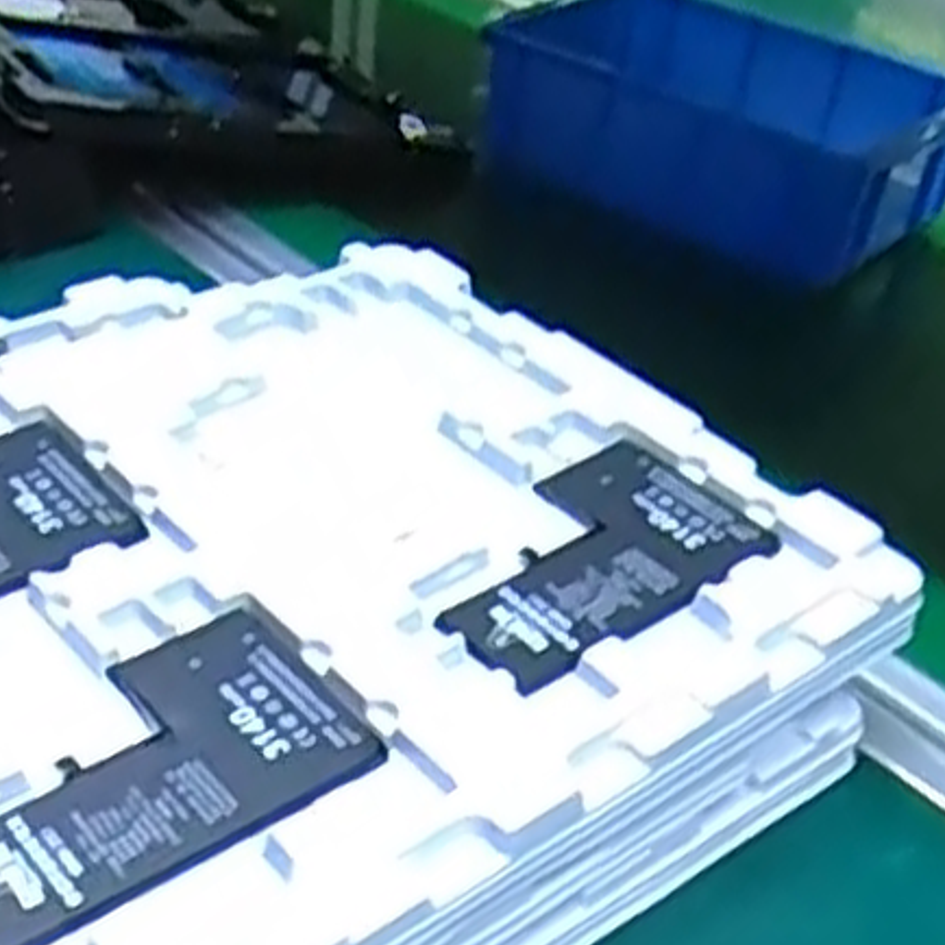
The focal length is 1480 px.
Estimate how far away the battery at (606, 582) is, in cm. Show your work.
Edge pixels: (468, 654), (728, 499)
True size ≈ 7.8 cm
Apparent size = √((728 - 468)² + (654 - 499)²) = 303 px
Distance = focal length · true size / apparent size = 1480 · 7.8 / 303 = 38.1 cm
